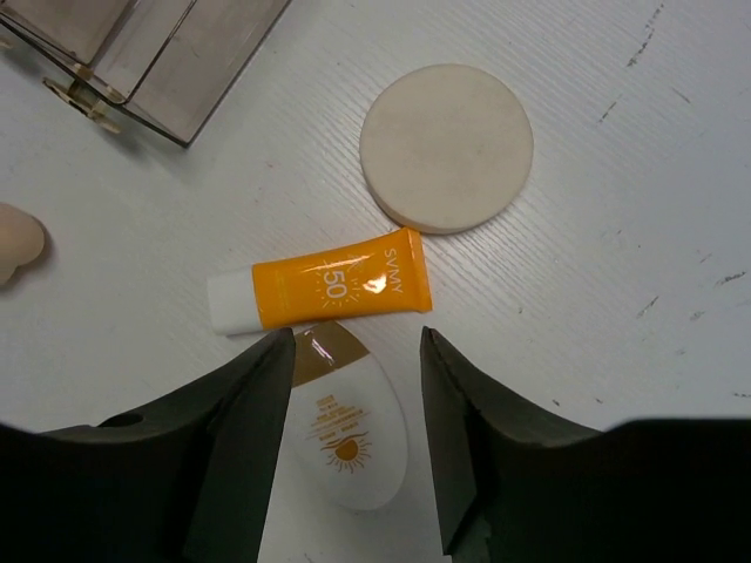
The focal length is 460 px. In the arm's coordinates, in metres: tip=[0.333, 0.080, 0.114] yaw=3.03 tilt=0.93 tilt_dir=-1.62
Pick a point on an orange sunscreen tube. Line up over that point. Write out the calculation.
Orange sunscreen tube: pixel (373, 276)
Going straight down, the gripper lands at: (380, 326)
Gap right in the image ≈ -0.003 m
Gap up in the image ≈ 0.027 m
Image right, in the arm's axes = (cos(yaw), sin(yaw)) = (cos(3.03), sin(3.03)) = (-0.994, 0.111)
Image up, in the arm's axes = (-sin(yaw), cos(yaw)) = (-0.111, -0.994)
Move = gap right · image right + gap up · image up = -0.003 · (-0.994, 0.111) + 0.027 · (-0.111, -0.994) = (0.000, -0.027) m
New position = tip + move = (0.333, 0.080) + (0.000, -0.027) = (0.333, 0.053) m
Distance to move = √(0.000² + (-0.027)²) = 0.027 m
Already lined up (within 0.02 m)? 0.027 ≥ 0.02, so no
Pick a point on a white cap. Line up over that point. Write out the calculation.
White cap: pixel (232, 307)
Going straight down, the gripper lands at: (380, 326)
Gap right in the image ≈ -0.077 m
Gap up in the image ≈ 0.010 m
Image right, in the arm's axes = (cos(yaw), sin(yaw)) = (cos(3.03), sin(3.03)) = (-0.994, 0.111)
Image up, in the arm's axes = (-sin(yaw), cos(yaw)) = (-0.111, -0.994)
Move = gap right · image right + gap up · image up = -0.077 · (-0.994, 0.111) + 0.010 · (-0.111, -0.994) = (0.075, -0.018) m
New position = tip + move = (0.333, 0.080) + (0.075, -0.018) = (0.408, 0.062) m
Distance to move = √(0.075² + (-0.018)²) = 0.077 m
Already lined up (within 0.02 m)? 0.077 ≥ 0.02, so no
